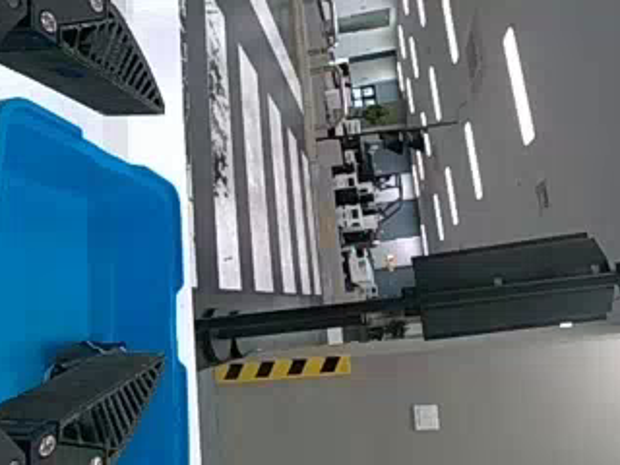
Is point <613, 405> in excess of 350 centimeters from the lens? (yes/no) no
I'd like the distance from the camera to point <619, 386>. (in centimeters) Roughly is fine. 205 centimeters
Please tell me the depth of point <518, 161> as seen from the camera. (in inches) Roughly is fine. 185 inches
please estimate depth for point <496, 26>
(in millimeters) 4731 millimeters
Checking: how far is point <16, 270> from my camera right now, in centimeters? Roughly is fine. 36 centimeters
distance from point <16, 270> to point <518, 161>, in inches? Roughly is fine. 202 inches
